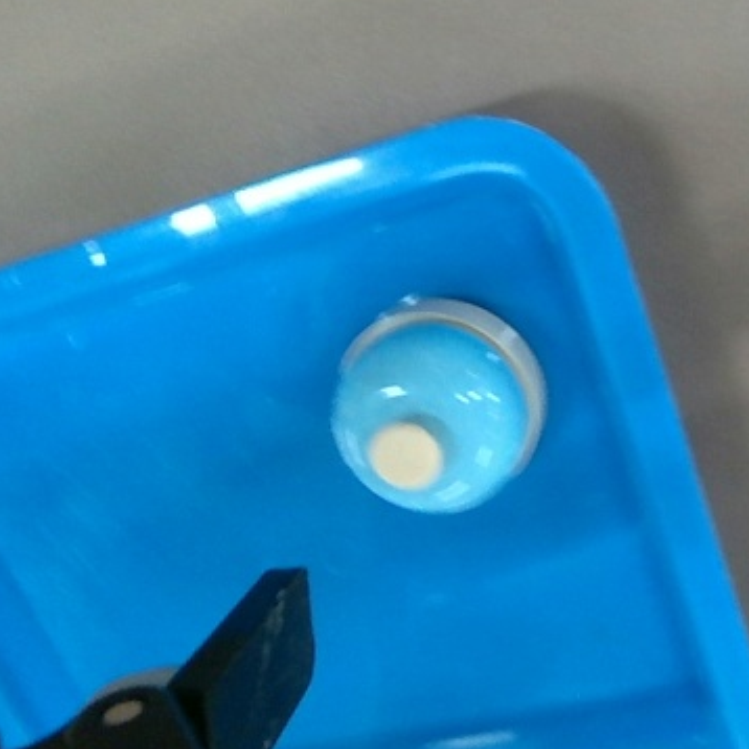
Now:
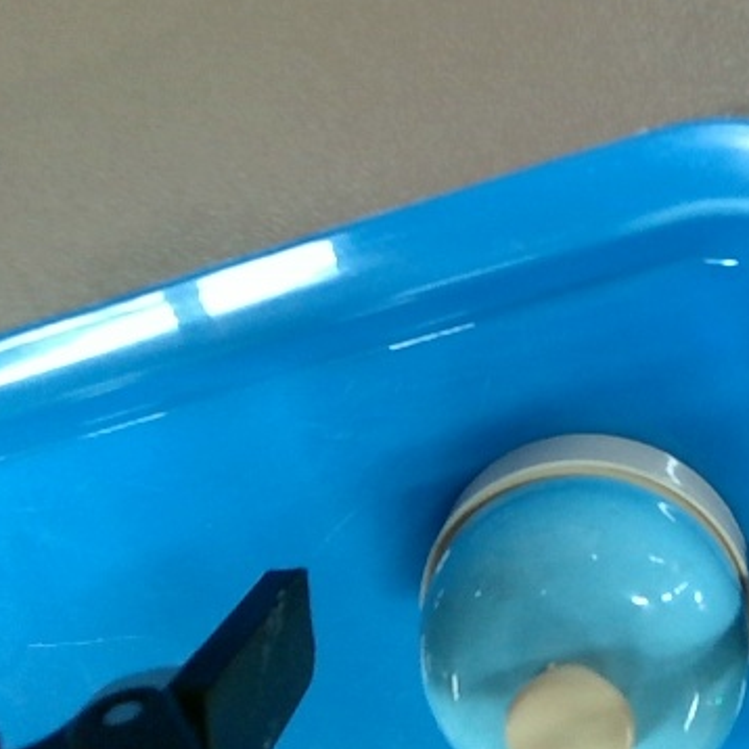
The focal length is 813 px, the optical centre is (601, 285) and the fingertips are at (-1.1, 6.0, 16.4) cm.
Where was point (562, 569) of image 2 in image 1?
[413, 373]
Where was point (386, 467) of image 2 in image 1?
[322, 318]
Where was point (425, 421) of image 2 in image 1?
[344, 289]
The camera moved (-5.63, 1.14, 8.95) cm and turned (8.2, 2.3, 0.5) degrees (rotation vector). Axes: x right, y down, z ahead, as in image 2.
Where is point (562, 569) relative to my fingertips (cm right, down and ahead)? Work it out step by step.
Same point in image 1: (413, 373)
Lens distortion: small
Without the rotation = (413, 373) rotated by (-8.2, -2.3, -0.5) degrees = (374, 497)
Shift in x = 374 - 562 = -188 px
Pixels from centre = 374 - 601 = -227 px
Depth = (focal length * move right - pixels from centre * move ahead) / shift = (813 * (-5.63) - (-227) * 8.95) / (-188) = (-4577.19 - (-2031.65)) / (-188) = -2545.54 / (-188) = 13.5 cm
Right of the camera = (x - centre x) * depth / focal length = (562 - 601) * 13.5 / 813 = -0.6 cm
Down from the camera = (y - centre y) * depth / focal length = (569 - 285) * 13.5 / 813 = 4.7 cm
From the fingertips = (right, down, depth) - fingertips = (-0.6, 4.7, 13.5) - (-1.1, 6.0, 16.4) = (0.5, -1.3, -2.9) cm
Between the fingers? maybe
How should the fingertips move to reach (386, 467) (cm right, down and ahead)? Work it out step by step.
Same point in image 1: (322, 318)
Lens distortion: small
Without the rotation = (322, 318) rotated by (-8.2, -2.3, -0.5) degrees = (281, 440)
Shift in x = 281 - 386 = -105 px
Pixels from centre = 281 - 601 = -320 px
Depth = (focal length * move right - pixels from centre * move ahead) / shift = (813 * (-5.63) - (-320) * 8.95) / (-105) = (-4577.19 - (-2864)) / (-105) = -1713.19 / (-105) = 16.3 cm
Right of the camera = (x - centre x) * depth / focal length = (386 - 601) * 16.3 / 813 = -4.3 cm
Down from the camera = (y - centre y) * depth / focal length = (467 - 285) * 16.3 / 813 = 3.6 cm
From the fingertips = (right, down, depth) - fingertips = (-4.3, 3.6, 16.3) - (-1.1, 6.0, 16.4) = (-3.2, -2.4, -0.1) cm
Between the fingers? no
